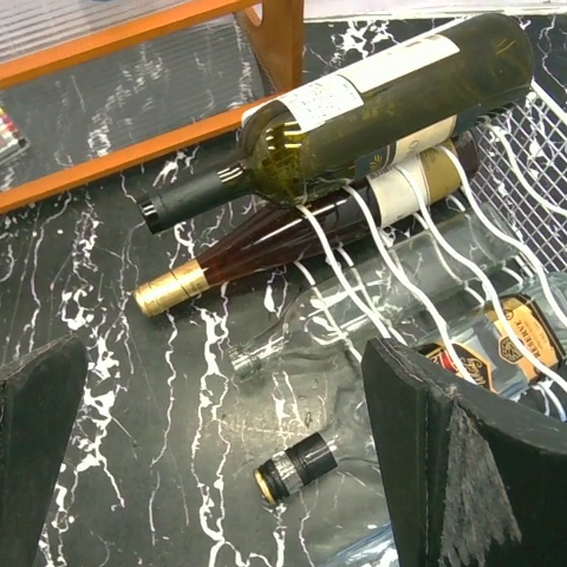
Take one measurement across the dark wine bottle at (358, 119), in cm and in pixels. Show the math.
Physical span ≈ 28.9 cm
Opposite edges: (144, 216), (529, 43)
Apparent span = √((529 − 144)² + (216 − 43)²) = 422 px
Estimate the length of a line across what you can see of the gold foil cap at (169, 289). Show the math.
Physical span ≈ 6.1 cm
Opposite edges: (138, 305), (202, 273)
Apparent span = √((202 − 138)² + (305 − 273)²) = 72 px
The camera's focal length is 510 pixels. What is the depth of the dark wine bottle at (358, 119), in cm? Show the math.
Distance = focal length × physical span ÷ apparent span = 510 × 28.9 ÷ 422 = 34.9 cm
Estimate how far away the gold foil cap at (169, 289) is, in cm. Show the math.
Distance = focal length × physical span ÷ apparent span = 510 × 6.1 ÷ 72 = 43.2 cm
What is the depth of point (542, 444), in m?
0.071
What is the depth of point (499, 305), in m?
0.344
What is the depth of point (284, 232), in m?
0.440
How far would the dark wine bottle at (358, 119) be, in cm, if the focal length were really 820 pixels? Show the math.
Distance = focal length × physical span ÷ apparent span = 820 × 28.9 ÷ 422 = 56.2 cm
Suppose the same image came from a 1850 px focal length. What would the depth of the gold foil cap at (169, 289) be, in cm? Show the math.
Distance = focal length × physical span ÷ apparent span = 1850 × 6.1 ÷ 72 = 156.7 cm
